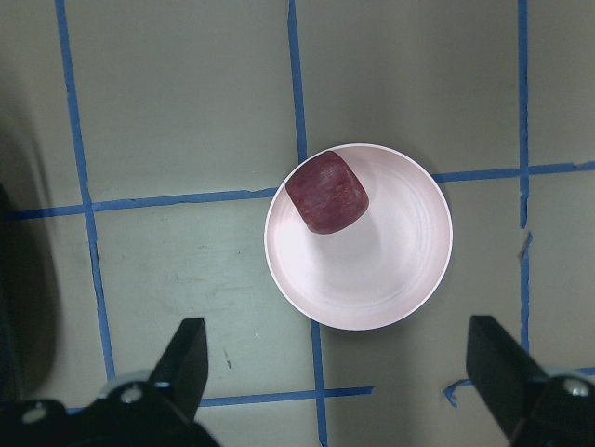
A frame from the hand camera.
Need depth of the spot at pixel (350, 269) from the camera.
approximately 48.4cm
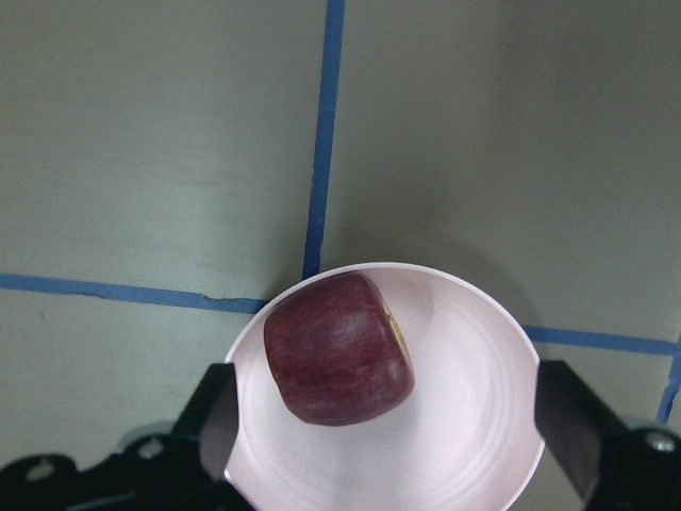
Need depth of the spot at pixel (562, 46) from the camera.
approximately 27.6cm
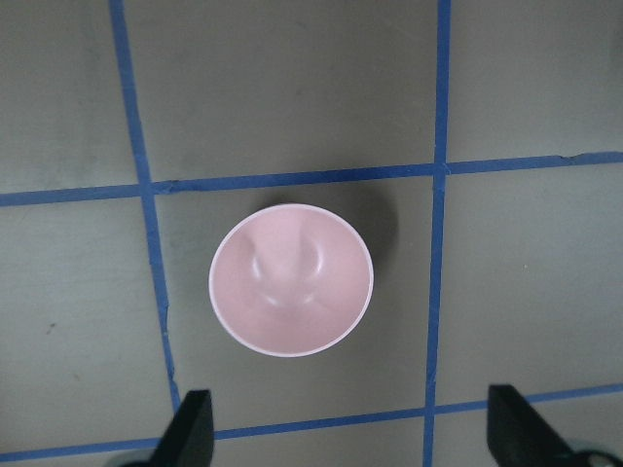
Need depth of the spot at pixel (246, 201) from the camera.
approximately 36.5cm
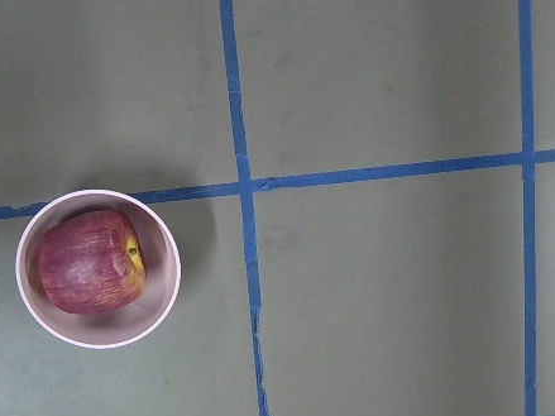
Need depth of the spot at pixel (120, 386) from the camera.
approximately 49.2cm
